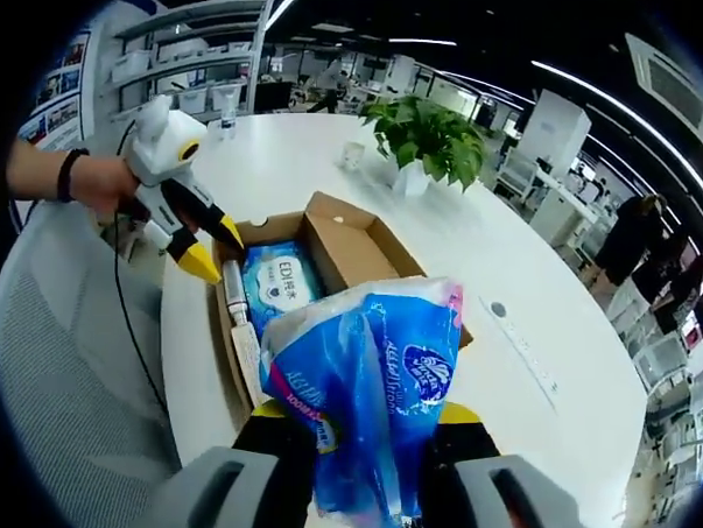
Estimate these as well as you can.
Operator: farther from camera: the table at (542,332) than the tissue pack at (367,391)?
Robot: Yes
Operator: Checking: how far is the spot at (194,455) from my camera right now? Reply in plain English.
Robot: In this image, the depth of the spot at (194,455) is roughly 18.0 centimetres.
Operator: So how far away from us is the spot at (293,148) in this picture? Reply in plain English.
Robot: By my estimate, the spot at (293,148) is 85.5 centimetres from the camera.
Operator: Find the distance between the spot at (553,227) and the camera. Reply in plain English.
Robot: From the viewpoint of this photo, the spot at (553,227) is 221.1 centimetres away.
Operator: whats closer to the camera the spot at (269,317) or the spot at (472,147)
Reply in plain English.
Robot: Of the spot at (472,147) and the spot at (269,317), the one nearer the lens is the spot at (269,317).
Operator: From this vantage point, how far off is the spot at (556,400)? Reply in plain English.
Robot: The camera's distance to the spot at (556,400) comes out to 29.9 centimetres.
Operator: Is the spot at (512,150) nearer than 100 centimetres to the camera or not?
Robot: No
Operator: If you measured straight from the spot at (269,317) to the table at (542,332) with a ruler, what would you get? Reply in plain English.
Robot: Between the spot at (269,317) and the table at (542,332), the distance is 56.1 centimetres.
